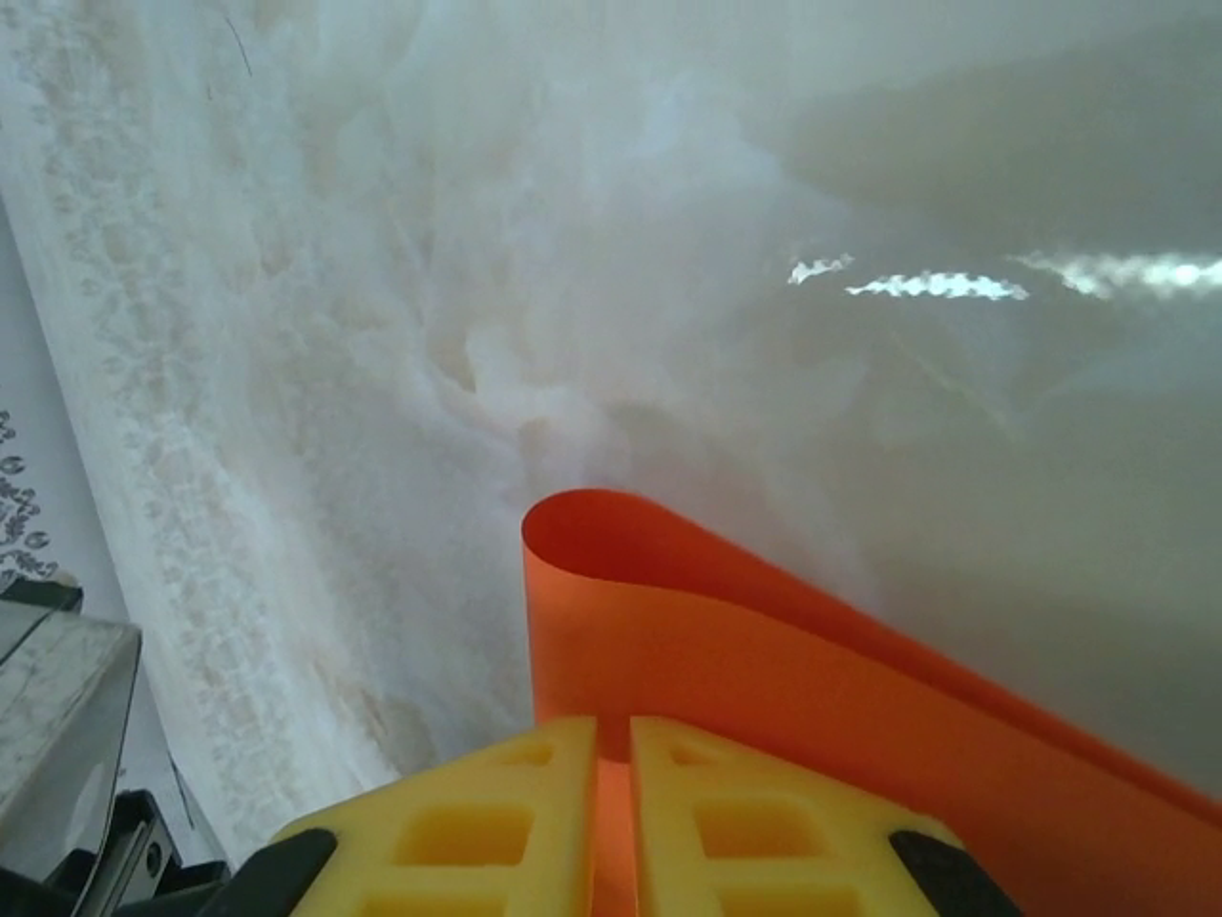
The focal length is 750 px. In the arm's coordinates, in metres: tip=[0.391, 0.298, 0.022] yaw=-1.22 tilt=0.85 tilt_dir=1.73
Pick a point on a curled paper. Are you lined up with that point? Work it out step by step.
Curled paper: at (764, 661)
Going straight down, the gripper lands at: (684, 710)
Error right in the image ≈ 0.018 m
Error up in the image ≈ 0.019 m
Image right, in the arm's axes = (cos(yaw), sin(yaw)) = (cos(-1.22), sin(-1.22)) = (0.344, -0.939)
Image up, in the arm's axes = (-sin(yaw), cos(yaw)) = (0.939, 0.344)
Move = error right * image right + error up * image up = 0.018 * (0.344, -0.939) + 0.019 * (0.939, 0.344) = (0.024, -0.010) m
New position = tip + move = (0.391, 0.298) + (0.024, -0.010) = (0.415, 0.288) m
Length of the move = sqrt(0.024^2 + (-0.010)^2) = 0.026 m
Lined up (within 0.02 m)? 0.026 >= 0.02, so no
